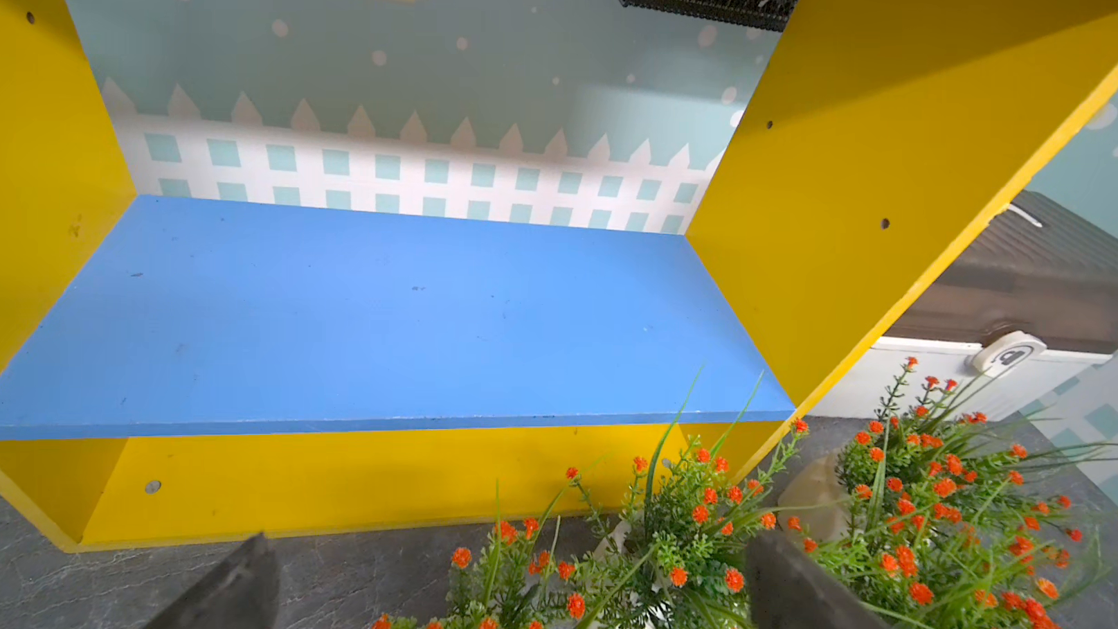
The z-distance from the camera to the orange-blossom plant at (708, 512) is 25.0 centimeters.
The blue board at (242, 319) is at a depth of 30.1 centimeters.
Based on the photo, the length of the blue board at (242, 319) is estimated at 48.0 centimeters.
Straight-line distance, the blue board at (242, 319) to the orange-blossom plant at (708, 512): 30.0 centimeters.
